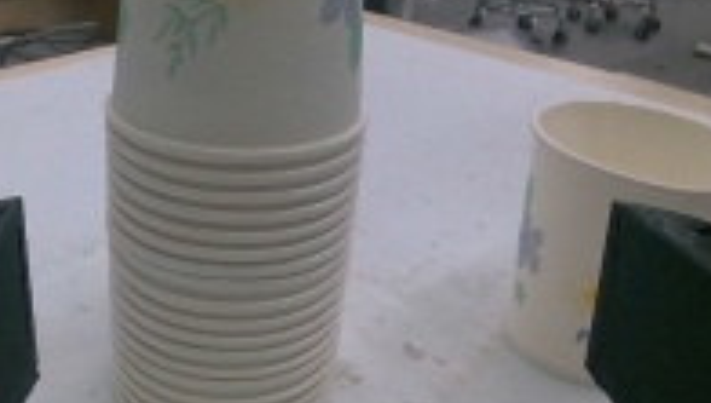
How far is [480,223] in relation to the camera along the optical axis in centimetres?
38.5

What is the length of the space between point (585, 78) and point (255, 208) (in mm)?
518

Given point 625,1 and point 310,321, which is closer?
point 310,321

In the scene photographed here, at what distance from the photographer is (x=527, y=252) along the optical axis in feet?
0.93

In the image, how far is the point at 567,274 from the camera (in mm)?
269

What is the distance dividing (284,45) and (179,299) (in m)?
0.07

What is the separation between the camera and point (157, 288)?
0.681ft

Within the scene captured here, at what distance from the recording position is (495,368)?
0.931 feet

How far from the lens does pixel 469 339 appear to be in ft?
0.98

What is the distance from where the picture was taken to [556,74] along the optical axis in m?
0.63

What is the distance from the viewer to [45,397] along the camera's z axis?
236mm

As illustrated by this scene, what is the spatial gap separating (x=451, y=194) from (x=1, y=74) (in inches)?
11.90

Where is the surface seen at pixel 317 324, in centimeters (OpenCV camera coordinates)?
(-1.2, 3.6, 22.9)

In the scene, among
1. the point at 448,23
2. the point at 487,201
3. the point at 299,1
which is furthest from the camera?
the point at 448,23

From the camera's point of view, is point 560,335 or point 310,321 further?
point 560,335

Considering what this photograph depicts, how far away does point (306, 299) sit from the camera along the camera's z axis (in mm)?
220

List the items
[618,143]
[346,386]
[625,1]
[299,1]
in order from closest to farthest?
[299,1], [346,386], [618,143], [625,1]

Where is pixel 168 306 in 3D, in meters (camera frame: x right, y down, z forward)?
(-0.051, 0.029, 0.208)

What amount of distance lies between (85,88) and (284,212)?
33.6 centimetres

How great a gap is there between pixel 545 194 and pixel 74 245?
187mm

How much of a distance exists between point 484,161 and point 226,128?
0.28 meters

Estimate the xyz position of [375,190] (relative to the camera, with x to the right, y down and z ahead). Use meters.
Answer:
(0.009, -0.005, 0.403)

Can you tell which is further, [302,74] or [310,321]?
[310,321]
